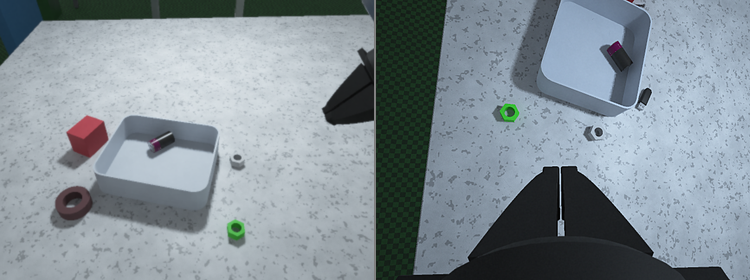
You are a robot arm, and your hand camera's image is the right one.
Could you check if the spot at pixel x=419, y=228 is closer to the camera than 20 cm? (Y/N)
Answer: N
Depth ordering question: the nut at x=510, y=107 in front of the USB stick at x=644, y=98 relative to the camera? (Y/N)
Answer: Y
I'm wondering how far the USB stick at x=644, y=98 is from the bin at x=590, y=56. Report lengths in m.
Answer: 0.132 m
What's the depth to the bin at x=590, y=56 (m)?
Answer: That's 0.377 m.
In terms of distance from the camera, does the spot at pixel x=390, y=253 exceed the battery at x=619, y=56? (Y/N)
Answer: Y
